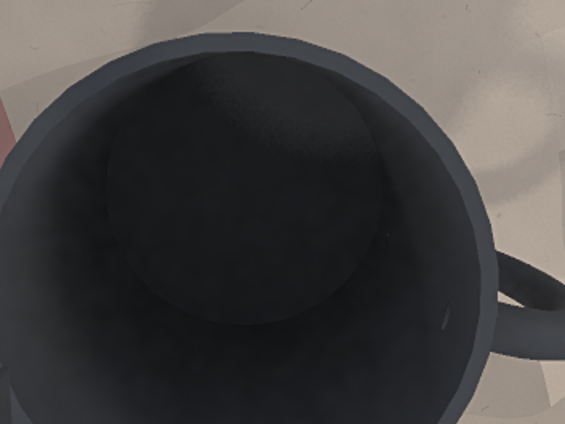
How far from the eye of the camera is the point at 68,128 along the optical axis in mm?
144

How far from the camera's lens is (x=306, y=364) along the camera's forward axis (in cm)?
20.6

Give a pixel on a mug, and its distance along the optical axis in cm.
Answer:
(247,269), 24.1 cm

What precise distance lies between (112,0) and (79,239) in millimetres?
75

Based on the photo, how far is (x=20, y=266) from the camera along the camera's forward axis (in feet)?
0.491

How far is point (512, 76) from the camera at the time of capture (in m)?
0.237

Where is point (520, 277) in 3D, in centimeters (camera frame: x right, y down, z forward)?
(5.9, 1.6, 19.8)

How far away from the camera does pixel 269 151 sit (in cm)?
23.4

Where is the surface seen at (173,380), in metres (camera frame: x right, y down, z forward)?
(-0.027, 0.041, 0.195)

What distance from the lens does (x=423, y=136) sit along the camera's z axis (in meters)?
0.130

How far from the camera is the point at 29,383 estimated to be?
143 mm

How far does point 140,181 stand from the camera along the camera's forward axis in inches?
9.25
